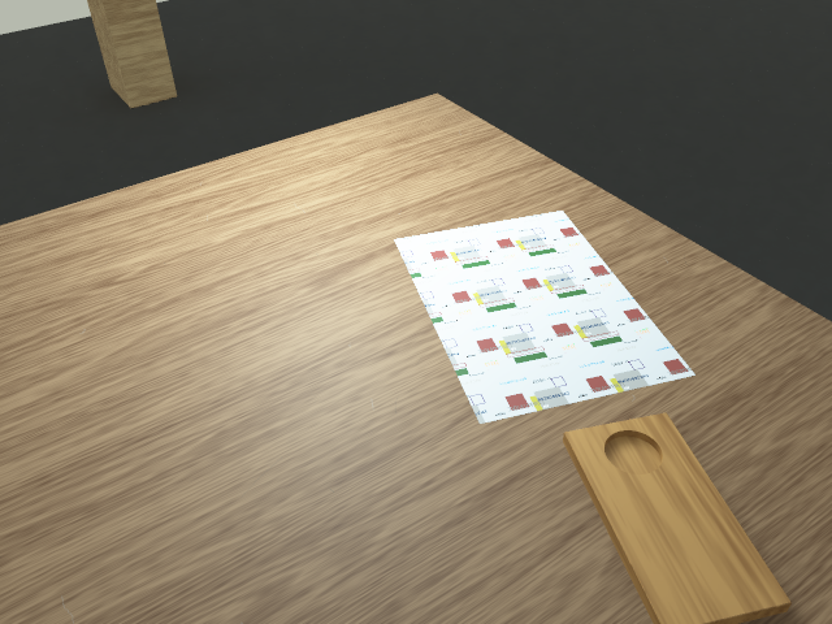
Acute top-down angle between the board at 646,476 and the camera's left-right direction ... 77 deg
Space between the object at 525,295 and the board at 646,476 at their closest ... 3.8 centimeters
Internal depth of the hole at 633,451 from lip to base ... 0.7 centimeters
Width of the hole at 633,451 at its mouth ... 4.6 centimeters
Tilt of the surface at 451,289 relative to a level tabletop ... 0 deg
